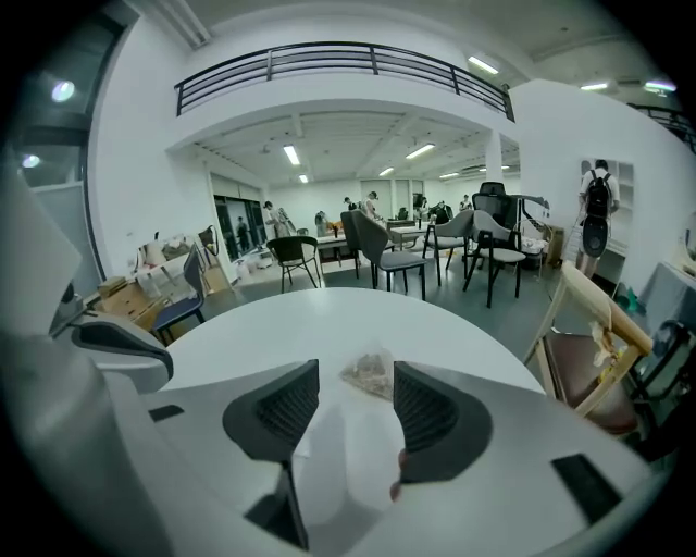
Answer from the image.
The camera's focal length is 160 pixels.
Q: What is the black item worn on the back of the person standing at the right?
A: A backpack
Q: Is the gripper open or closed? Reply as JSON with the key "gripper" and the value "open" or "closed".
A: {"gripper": "open"}
Q: Checking: how far is pixel (x=256, y=153) from my camera right now? I need it in centimeters. Number only.
A: 312.7
Q: How far from the camera would you say pixel (x=320, y=323) is? I need it in centimeters. Number only.
A: 24.3
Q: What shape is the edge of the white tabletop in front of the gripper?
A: The tabletop has a rounded, curved edge.
Q: What's the camera depth reading for pixel (x=206, y=364)? I need it in centimeters. Number only.
A: 17.0
Q: Depth difference? pixel (x=371, y=321) vs. the wrapper at (x=372, y=378). I need it in centimeters. Number only.
A: 8.7
